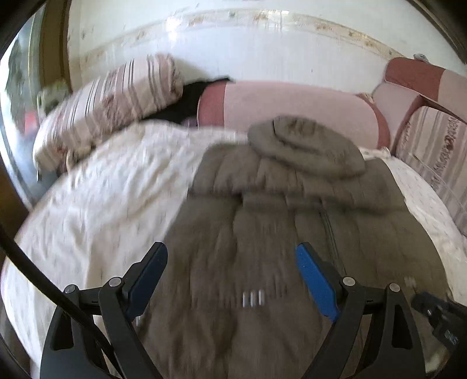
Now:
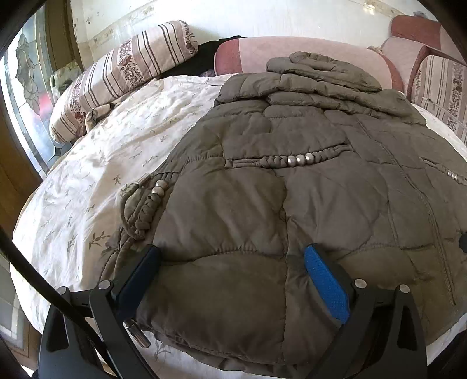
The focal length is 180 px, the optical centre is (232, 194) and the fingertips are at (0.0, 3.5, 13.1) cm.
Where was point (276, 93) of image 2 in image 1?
[250, 192]
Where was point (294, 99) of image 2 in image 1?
[267, 202]
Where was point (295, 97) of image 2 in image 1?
[268, 200]
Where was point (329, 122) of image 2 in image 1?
[294, 241]
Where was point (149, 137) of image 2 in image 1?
[126, 222]
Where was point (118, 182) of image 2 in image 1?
[103, 277]
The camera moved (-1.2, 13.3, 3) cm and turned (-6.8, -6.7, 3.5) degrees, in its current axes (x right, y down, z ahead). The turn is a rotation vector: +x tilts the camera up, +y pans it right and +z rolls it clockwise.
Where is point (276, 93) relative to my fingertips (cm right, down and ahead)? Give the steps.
Match in image 1: (250, 192)
Lens distortion: too large to triangulate
Estimated depth ~ 26.6 cm
Right of the camera ~ 7.5 cm
Down from the camera ~ -17.4 cm
From the fingertips = (right, down, depth) - fingertips = (7.5, -17.4, 26.6) - (0.0, 3.5, 13.1) = (7.5, -20.9, 13.5) cm
Is that point where the fingertips would close? no
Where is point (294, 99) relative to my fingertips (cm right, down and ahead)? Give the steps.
Match in image 1: (267, 202)
Lens distortion: too large to triangulate
Estimated depth ~ 25.3 cm
Right of the camera ~ 10.2 cm
Down from the camera ~ -15.7 cm
From the fingertips = (right, down, depth) - fingertips = (10.2, -15.7, 25.3) - (0.0, 3.5, 13.1) = (10.2, -19.2, 12.2) cm
Is that point where the fingertips would close? no
